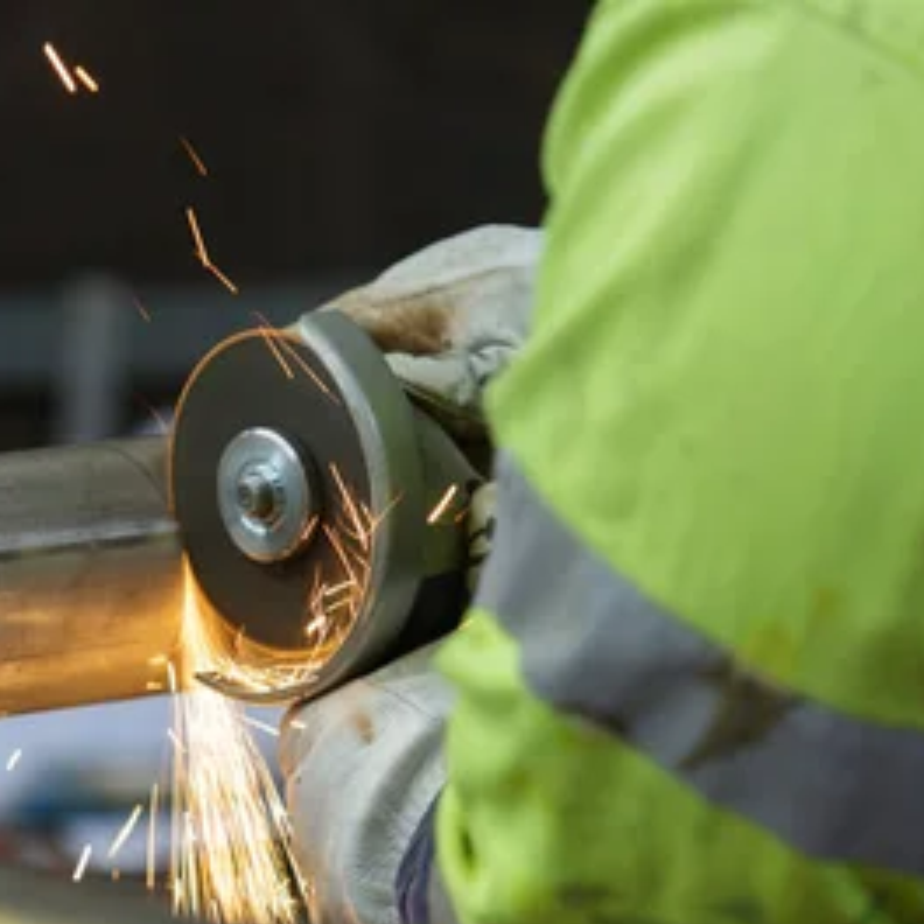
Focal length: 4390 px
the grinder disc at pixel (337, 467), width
0.12 m
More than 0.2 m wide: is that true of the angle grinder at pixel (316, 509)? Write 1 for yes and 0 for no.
0
